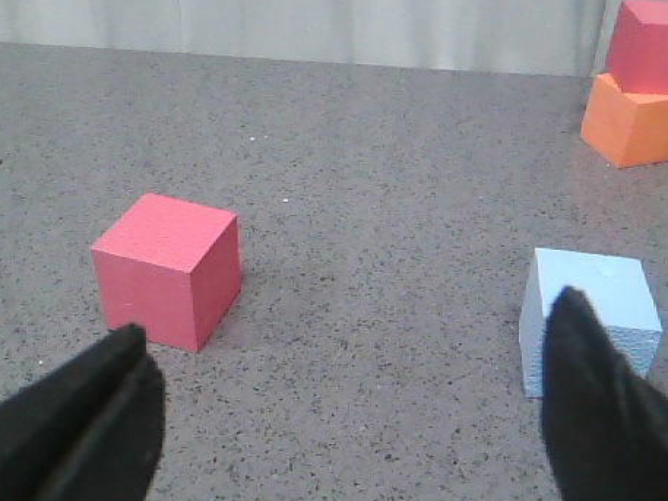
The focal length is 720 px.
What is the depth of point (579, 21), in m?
0.747
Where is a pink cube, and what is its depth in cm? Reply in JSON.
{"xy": [168, 268], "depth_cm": 38.2}
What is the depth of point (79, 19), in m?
0.764
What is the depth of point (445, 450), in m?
0.368
